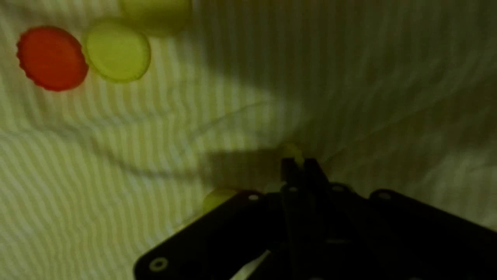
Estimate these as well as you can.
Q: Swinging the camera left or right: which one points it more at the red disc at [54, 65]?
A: Left.
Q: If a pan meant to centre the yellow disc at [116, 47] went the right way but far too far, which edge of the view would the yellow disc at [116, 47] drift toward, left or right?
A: Right.
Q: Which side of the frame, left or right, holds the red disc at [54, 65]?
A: Left.
